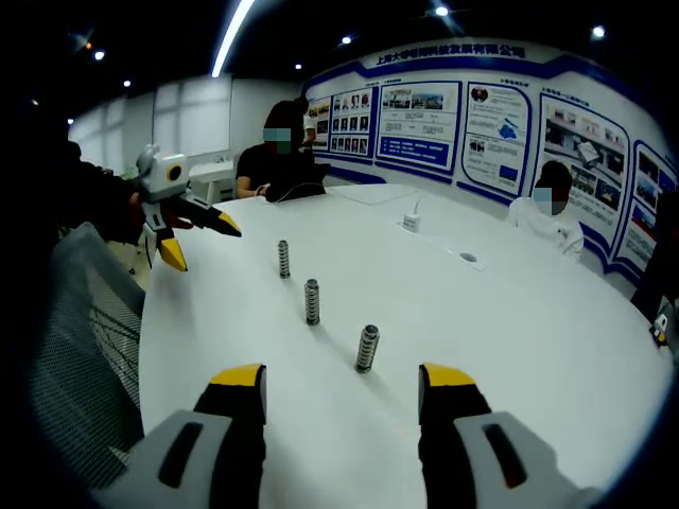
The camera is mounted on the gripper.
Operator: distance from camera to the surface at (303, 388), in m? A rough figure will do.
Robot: 0.18 metres.
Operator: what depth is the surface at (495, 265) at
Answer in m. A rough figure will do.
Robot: 0.42 metres.
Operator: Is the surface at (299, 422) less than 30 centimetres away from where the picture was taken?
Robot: Yes.
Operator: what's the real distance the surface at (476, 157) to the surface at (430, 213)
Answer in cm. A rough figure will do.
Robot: 162 centimetres.
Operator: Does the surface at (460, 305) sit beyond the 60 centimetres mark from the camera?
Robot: No.
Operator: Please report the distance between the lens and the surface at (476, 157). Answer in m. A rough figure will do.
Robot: 1.69 metres.
